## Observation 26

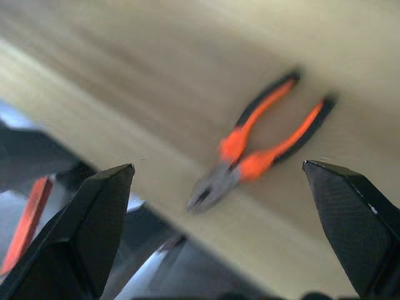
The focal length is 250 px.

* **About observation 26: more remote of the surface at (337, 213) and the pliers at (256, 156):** The pliers at (256, 156).
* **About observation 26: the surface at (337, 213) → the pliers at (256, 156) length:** 4.5 inches.
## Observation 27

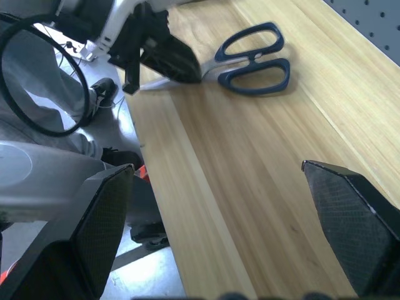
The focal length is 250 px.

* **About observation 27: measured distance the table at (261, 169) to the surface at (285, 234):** 2.5 inches.
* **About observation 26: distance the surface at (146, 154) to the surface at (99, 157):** 1.8 inches.
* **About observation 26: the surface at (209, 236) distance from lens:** 8.1 inches.
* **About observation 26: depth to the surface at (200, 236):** 8.1 inches.
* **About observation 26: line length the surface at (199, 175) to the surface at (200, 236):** 2.0 inches.
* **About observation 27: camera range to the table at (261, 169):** 9.4 inches.
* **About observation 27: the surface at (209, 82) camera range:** 11.7 inches.
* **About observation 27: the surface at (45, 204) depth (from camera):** 11.3 inches.
